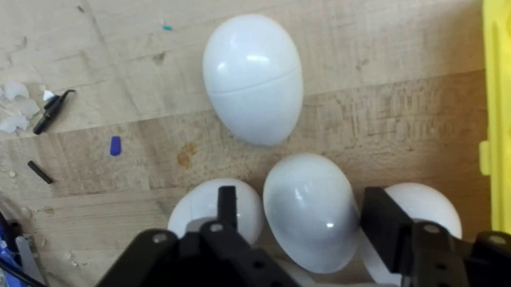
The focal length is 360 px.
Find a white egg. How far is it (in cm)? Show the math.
Location: (252, 63)
Endpoints: (245, 15), (260, 145)
Size in the image = √((260 - 245)² + (145 - 15)²) = 131 px
Physical size ≈ 5.9 cm
Depth = focal length · physical size / size in the image = 360 · 5.9 / 131 = 16.2 cm
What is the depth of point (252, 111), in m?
0.158
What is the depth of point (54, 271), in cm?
29.2
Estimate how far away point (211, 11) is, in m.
0.184
